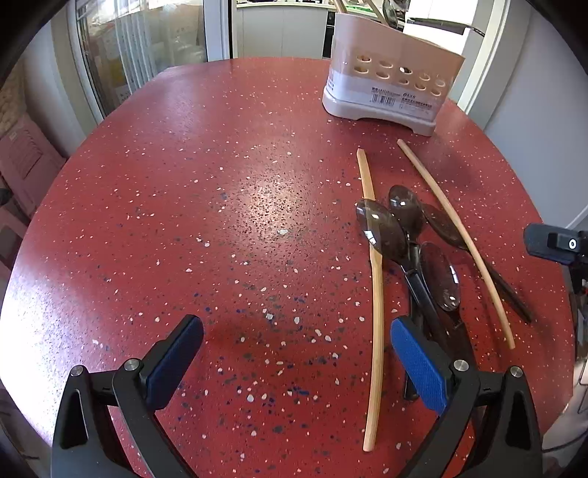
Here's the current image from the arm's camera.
<question>Is it more than 16 cm from the camera to point (379, 125)? Write 1 for yes and 0 for no.</question>
<answer>1</answer>
<question>Tell me how much more distant point (243, 95) is than point (346, 169). Measure in cm.</question>
<answer>7.2 cm</answer>
<question>How far is point (467, 348) from where the picture was taken (cm)?</question>
<answer>10.7 cm</answer>
<question>Distance of point (394, 370) from the lens (cm)?</question>
<answer>10.9 cm</answer>
<question>Please determine how far apart point (243, 95) and point (346, 169) are. Measure in cm.</question>
<answer>20.3 cm</answer>
